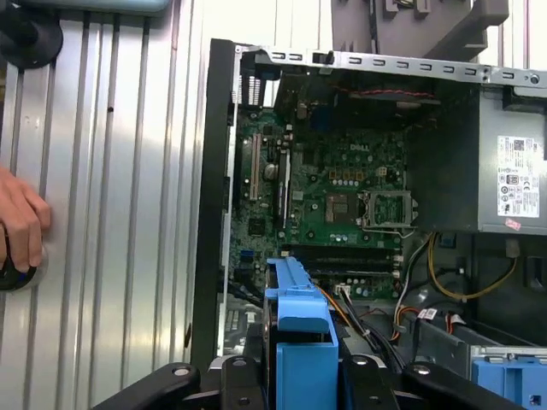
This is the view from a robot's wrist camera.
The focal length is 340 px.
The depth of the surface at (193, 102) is 18.3 inches.
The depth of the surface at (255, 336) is 5.9 inches.
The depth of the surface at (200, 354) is 10.9 inches.
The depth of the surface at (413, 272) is 18.3 inches.
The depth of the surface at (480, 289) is 17.7 inches.
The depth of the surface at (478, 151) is 12.8 inches.
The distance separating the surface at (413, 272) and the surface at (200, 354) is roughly 12.5 inches.
